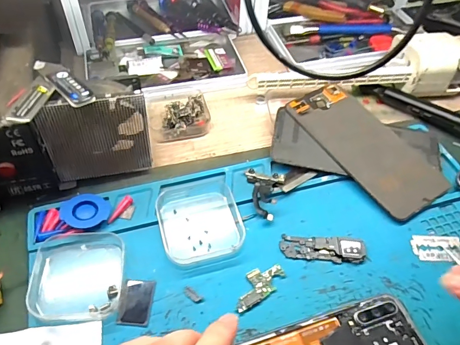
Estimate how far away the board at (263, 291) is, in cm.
27.7
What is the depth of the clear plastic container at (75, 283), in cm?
27.6
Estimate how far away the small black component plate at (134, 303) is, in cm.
26.7
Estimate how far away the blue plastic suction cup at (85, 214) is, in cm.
30.5
